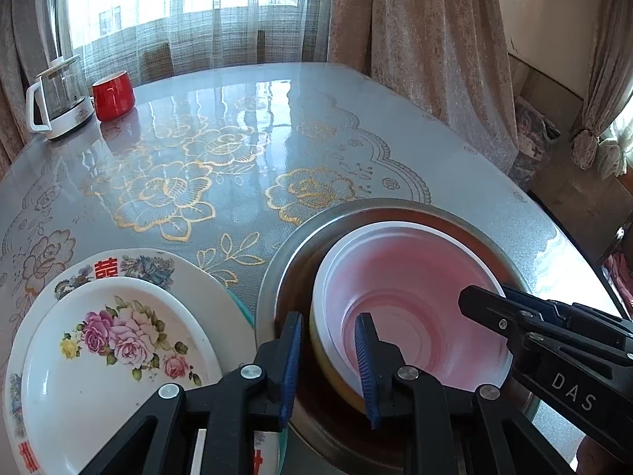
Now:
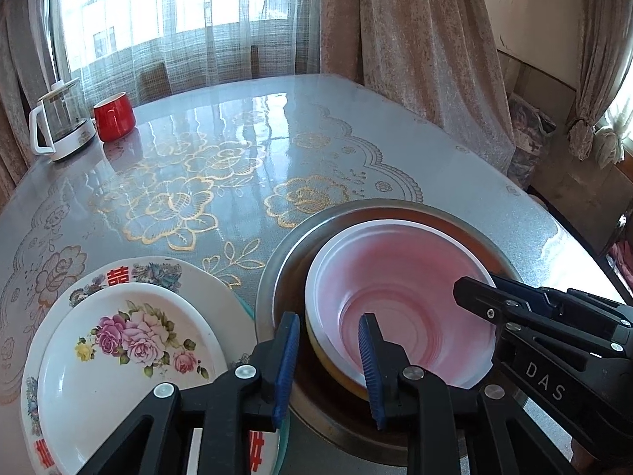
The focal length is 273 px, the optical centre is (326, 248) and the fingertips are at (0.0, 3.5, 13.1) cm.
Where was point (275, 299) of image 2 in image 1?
[278, 300]
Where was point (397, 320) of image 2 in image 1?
[401, 327]
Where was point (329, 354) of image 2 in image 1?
[333, 360]
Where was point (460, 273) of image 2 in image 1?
[468, 282]
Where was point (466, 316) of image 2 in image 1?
[472, 326]
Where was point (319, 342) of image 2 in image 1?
[324, 347]
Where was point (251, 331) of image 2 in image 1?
[249, 336]
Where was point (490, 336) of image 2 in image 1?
[501, 348]
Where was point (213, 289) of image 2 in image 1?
[207, 288]
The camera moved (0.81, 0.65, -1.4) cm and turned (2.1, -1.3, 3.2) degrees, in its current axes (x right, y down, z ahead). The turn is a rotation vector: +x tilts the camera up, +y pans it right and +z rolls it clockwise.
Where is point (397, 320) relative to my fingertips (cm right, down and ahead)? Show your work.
Match in image 1: (401, 327)
Lens distortion: too large to triangulate
Depth ~ 17.7 cm
Right of the camera ~ 4.8 cm
Down from the camera ~ 4.9 cm
Offset = (right, down, depth) - fingertips = (4.8, 4.9, 17.7) - (0.0, 3.5, 13.1) = (4.8, 1.4, 4.6) cm
Is that point where the fingertips would close? no
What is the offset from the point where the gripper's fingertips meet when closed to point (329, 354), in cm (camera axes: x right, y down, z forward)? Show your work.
Match in image 1: (333, 360)
Lens distortion: too large to triangulate
Depth ~ 11.2 cm
Right of the camera ~ 0.1 cm
Down from the camera ~ 4.6 cm
Offset = (right, down, depth) - fingertips = (0.1, 4.6, 11.2) - (0.0, 3.5, 13.1) = (0.1, 1.1, -1.9) cm
Is that point where the fingertips would close? yes
